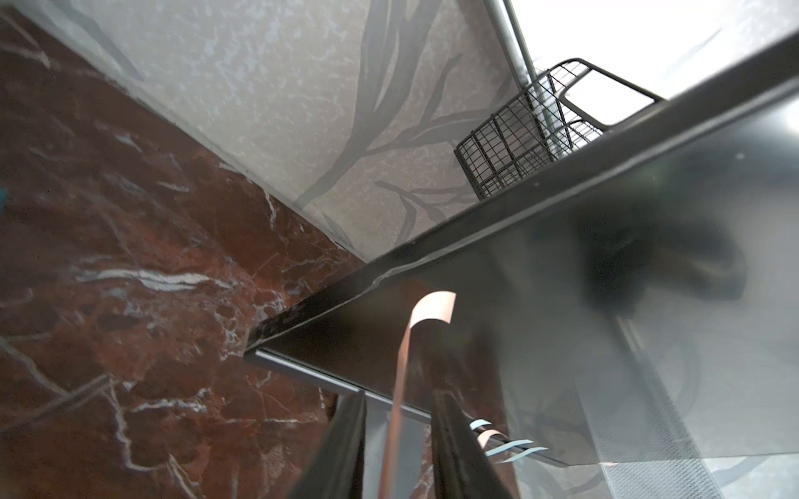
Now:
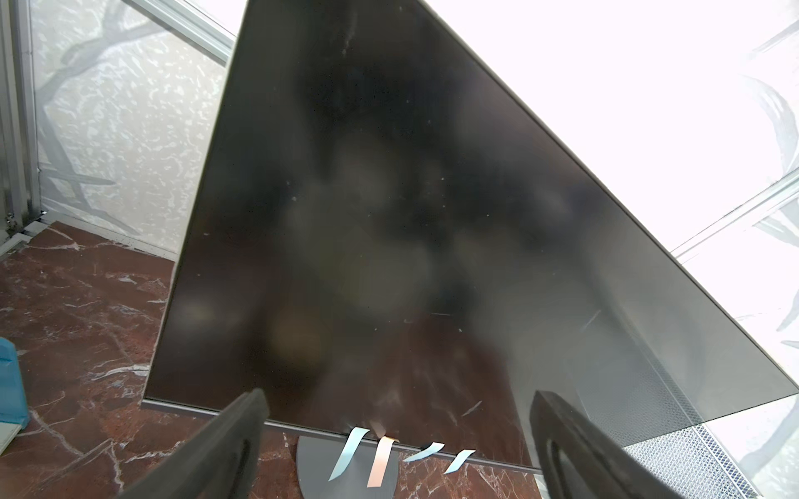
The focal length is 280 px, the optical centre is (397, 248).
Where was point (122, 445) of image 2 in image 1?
[128, 386]
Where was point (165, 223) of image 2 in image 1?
[189, 76]
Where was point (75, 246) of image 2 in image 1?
[43, 58]
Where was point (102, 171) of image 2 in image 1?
out of view
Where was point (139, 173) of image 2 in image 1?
out of view
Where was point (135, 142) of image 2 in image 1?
out of view
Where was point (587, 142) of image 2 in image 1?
hidden
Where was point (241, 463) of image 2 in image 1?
on the gripper
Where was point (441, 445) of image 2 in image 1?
[529, 442]
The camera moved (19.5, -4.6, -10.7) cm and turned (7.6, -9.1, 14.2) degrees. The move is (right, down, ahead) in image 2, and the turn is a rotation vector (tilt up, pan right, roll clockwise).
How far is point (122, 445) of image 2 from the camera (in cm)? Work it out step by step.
In image 1: (128, 386)
Lens distortion: small, but non-square pixels can throw off triangulation
Estimated depth ≈ 34.9 cm
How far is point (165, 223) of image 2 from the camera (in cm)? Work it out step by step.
In image 1: (189, 76)
Lens distortion: small, but non-square pixels can throw off triangulation
Estimated depth ≈ 52.1 cm
